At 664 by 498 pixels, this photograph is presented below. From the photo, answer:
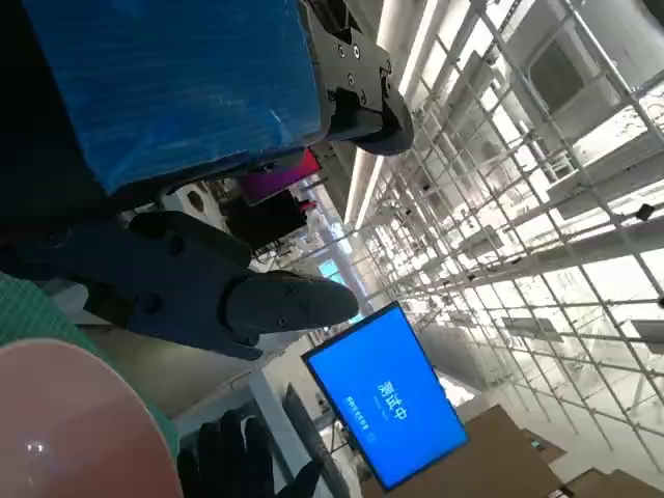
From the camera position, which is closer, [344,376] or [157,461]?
[157,461]

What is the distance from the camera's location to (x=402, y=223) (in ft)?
20.992

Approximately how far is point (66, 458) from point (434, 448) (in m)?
1.130

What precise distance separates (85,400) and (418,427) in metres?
1.098

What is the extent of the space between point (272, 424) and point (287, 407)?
0.083 meters

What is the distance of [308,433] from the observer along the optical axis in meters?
1.179

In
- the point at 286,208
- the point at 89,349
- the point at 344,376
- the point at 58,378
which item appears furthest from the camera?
the point at 286,208

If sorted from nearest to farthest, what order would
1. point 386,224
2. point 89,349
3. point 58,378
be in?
point 58,378 → point 89,349 → point 386,224

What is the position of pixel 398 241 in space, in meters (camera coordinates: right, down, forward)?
(1.071, -0.163, 6.396)

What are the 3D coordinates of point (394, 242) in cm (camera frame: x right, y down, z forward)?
(100.3, -14.7, 638.3)

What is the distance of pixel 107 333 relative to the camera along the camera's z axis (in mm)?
1666

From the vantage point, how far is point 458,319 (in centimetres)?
636.9

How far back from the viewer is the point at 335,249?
19.083 feet

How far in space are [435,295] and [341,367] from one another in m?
5.484

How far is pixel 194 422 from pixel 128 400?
0.865 m

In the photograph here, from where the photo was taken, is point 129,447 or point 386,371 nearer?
point 129,447

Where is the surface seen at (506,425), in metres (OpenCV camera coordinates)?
(1.358, 1.343, 3.111)

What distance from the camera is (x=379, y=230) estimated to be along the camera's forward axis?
20.909 feet

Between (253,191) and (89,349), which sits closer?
(89,349)

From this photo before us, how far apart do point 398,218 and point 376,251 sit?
641mm

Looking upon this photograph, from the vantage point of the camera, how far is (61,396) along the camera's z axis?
11.71 inches

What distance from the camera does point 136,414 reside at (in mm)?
344

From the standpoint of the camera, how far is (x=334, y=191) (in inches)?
232.92
